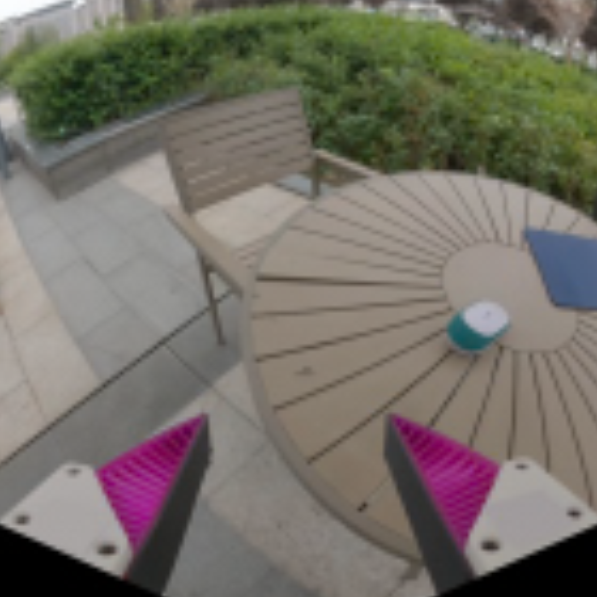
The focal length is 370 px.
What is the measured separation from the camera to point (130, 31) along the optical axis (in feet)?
7.59

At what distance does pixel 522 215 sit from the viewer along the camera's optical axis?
2.133ft

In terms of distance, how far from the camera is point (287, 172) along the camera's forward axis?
1135 mm

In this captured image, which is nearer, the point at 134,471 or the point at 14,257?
the point at 134,471

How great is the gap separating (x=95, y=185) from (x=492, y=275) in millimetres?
2911

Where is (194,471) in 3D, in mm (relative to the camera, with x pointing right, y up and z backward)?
(-39, -65, -126)

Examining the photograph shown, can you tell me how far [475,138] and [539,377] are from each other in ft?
5.76

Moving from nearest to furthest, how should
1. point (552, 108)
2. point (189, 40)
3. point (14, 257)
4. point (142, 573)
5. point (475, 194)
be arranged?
point (142, 573)
point (475, 194)
point (552, 108)
point (14, 257)
point (189, 40)

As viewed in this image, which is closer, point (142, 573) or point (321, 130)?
point (142, 573)

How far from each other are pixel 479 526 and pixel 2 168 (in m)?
4.50

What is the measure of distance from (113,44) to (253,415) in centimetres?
300.5

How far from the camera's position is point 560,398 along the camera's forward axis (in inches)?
14.17

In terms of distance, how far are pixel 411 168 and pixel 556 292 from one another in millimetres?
1704

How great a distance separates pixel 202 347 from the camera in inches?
56.41

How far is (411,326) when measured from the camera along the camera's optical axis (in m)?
0.47

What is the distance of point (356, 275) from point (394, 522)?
0.35 meters

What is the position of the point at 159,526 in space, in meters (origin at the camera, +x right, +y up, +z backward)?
(-0.038, -0.063, -0.083)

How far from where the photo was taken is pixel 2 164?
2.83m

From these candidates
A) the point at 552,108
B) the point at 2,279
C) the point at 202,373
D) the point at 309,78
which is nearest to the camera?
the point at 202,373

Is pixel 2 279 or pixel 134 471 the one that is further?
pixel 2 279

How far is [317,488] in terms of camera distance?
322 millimetres

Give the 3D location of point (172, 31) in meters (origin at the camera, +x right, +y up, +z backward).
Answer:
(-1.148, 2.391, -2.588)

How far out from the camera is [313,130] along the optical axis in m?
2.41
